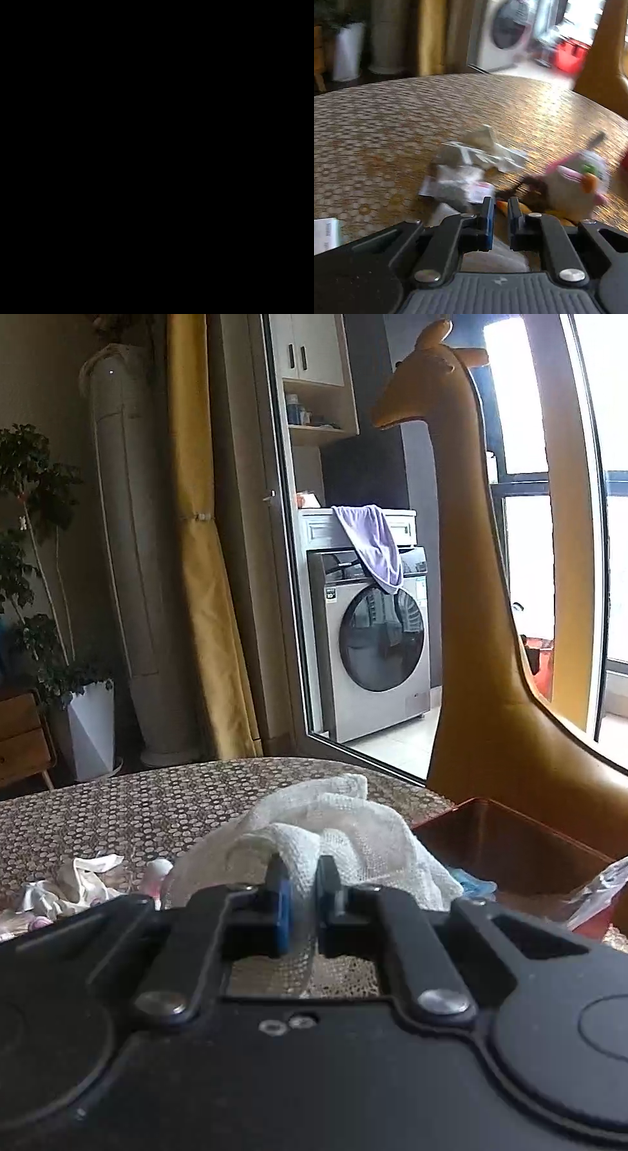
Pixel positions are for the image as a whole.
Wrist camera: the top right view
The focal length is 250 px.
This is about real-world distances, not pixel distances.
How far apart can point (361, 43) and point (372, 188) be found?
1.532 m

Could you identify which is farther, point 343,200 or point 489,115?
point 489,115

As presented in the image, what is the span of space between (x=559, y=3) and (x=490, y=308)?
286.0 cm

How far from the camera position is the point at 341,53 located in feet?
4.380

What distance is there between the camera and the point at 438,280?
5.6 centimetres

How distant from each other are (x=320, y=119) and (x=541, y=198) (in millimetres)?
427

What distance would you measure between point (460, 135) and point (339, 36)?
1.304 m

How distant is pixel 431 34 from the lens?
4.663 feet

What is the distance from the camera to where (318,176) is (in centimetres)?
32.4

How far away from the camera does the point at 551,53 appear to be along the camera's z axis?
227.9 cm

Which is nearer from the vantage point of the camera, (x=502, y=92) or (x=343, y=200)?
(x=343, y=200)

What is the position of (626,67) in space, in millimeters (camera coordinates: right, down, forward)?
(678, -395, 882)

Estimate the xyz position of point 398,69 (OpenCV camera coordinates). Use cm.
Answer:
(-52.9, -60.5, 162.5)

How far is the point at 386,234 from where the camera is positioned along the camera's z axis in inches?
3.25

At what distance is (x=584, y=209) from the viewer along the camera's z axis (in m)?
0.278

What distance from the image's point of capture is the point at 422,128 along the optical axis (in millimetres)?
438

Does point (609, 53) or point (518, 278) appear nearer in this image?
point (518, 278)

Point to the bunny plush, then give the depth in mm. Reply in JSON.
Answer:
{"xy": [572, 185], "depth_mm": 261}
